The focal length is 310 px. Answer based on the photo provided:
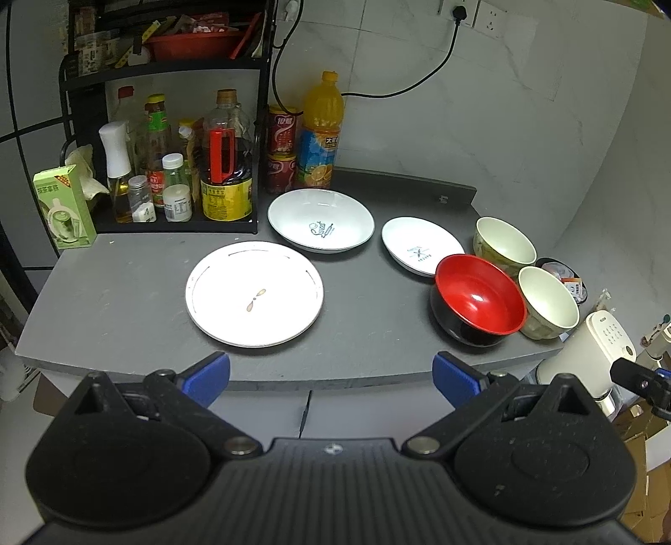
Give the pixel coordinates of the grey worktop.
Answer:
(126, 294)

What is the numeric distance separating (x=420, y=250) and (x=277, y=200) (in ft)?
0.954

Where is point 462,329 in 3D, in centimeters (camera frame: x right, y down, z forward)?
(17.3, 6.5, 38.5)

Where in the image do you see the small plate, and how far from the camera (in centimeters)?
(420, 245), 59.1 centimeters

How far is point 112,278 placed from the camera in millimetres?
419

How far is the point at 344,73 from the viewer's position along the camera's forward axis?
53.3 cm

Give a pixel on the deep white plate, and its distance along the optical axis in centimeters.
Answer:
(321, 219), 60.0 centimeters

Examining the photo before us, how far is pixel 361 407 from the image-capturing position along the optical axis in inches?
18.52

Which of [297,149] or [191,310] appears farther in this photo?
[297,149]

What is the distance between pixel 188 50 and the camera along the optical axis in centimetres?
33.4

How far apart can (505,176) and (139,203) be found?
903mm

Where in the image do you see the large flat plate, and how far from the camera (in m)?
(255, 294), 0.440 m

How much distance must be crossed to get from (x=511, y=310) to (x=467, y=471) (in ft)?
1.503

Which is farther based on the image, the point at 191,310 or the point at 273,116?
the point at 273,116

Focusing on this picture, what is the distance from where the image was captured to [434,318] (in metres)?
0.471

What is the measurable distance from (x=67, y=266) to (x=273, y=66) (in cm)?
54.5

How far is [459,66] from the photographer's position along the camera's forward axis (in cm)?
52.5

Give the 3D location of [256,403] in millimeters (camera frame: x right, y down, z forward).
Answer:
(-116, 186, 432)

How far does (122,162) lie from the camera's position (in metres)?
0.430

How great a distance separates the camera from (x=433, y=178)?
74.3 centimetres

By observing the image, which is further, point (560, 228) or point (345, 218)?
point (560, 228)
